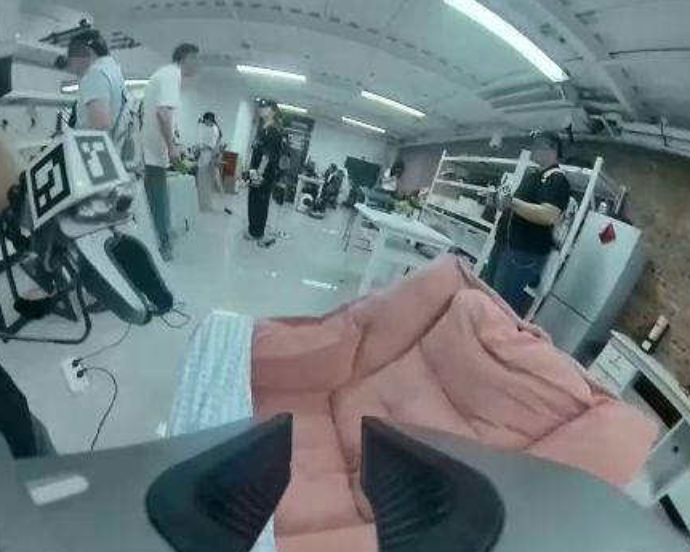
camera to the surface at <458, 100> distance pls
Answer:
334.9 cm
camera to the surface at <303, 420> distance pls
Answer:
53.8 cm
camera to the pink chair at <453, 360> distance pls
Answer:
47.7 cm
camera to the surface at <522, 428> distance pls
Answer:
31.9 cm
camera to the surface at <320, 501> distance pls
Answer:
34.7 cm
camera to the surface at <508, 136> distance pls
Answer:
319.5 cm
